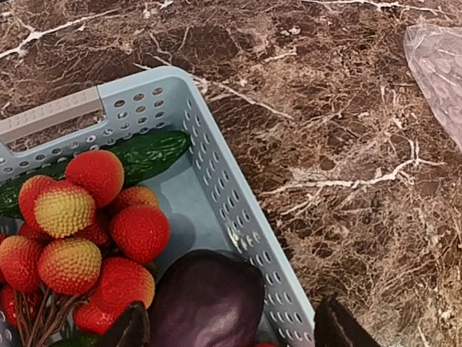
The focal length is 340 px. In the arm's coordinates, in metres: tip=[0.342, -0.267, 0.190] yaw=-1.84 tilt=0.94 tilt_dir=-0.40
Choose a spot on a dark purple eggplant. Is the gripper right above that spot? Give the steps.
Dark purple eggplant: at (206, 311)
Going straight down, the gripper lands at: (201, 312)
Gap right in the picture ~ 0.003 m
Gap up in the picture ~ 0.001 m
Picture right, in the arm's axes = (cos(yaw), sin(yaw)) = (cos(-1.84), sin(-1.84)) = (-0.266, -0.964)
Picture up, in the arm's axes = (-sin(yaw), cos(yaw)) = (0.964, -0.266)
Move = gap right * picture right + gap up * picture up = 0.003 * (-0.266, -0.964) + 0.001 * (0.964, -0.266) = (0.000, -0.003) m
New position = tip + move = (0.342, -0.267) + (0.000, -0.003) = (0.342, -0.270) m
Length of the move = sqrt(0.000**2 + (-0.003)**2) = 0.003 m
Lined up (within 0.02 m)? 0.003 < 0.02, so yes
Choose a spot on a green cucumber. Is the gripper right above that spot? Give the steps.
Green cucumber: at (146, 156)
Going straight down, the gripper lands at: (201, 312)
Gap right in the picture ~ -0.041 m
Gap up in the picture ~ 0.111 m
Picture right, in the arm's axes = (cos(yaw), sin(yaw)) = (cos(-1.84), sin(-1.84)) = (-0.266, -0.964)
Picture up, in the arm's axes = (-sin(yaw), cos(yaw)) = (0.964, -0.266)
Move = gap right * picture right + gap up * picture up = -0.041 * (-0.266, -0.964) + 0.111 * (0.964, -0.266) = (0.118, 0.010) m
New position = tip + move = (0.342, -0.267) + (0.118, 0.010) = (0.460, -0.257) m
Length of the move = sqrt(0.118**2 + 0.010**2) = 0.118 m
Lined up (within 0.02 m)? 0.118 >= 0.02, so no
